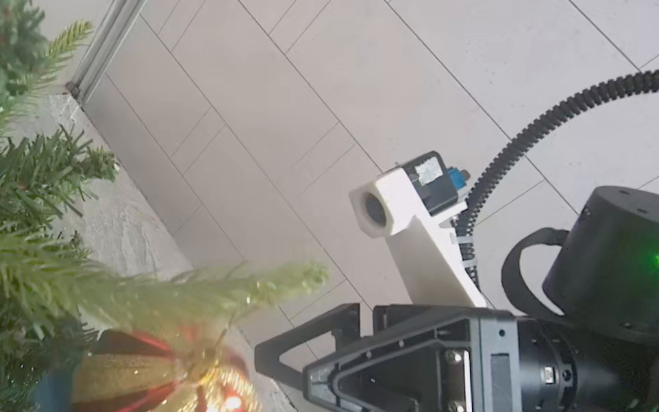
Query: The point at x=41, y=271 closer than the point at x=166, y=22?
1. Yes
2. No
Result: 1. Yes
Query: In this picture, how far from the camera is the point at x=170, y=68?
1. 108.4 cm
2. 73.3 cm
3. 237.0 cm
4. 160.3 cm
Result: 2. 73.3 cm
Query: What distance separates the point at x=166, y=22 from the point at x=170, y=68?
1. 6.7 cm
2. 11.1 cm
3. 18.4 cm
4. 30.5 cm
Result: 1. 6.7 cm
